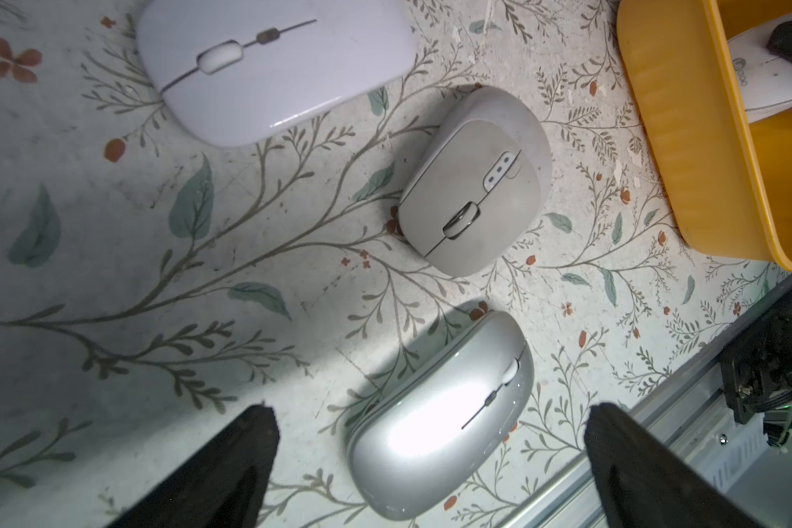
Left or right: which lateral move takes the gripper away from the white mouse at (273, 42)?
right

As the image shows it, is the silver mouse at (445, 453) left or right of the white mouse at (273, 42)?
right

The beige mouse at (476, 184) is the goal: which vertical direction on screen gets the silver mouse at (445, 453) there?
up

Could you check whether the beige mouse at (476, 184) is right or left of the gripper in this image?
right

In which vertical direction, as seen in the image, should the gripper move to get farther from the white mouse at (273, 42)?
down

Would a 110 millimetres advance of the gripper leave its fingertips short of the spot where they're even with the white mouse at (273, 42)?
no

